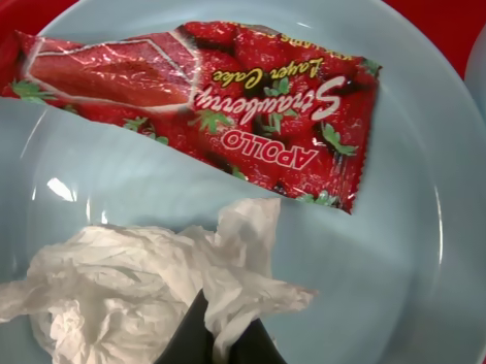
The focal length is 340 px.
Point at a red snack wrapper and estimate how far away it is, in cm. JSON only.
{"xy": [239, 94], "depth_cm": 11.9}
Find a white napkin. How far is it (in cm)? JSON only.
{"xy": [108, 289], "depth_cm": 11.9}
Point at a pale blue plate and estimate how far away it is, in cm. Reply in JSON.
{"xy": [405, 262], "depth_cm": 11.7}
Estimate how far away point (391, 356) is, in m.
0.113
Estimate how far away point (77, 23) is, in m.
0.122
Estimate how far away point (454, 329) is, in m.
0.105
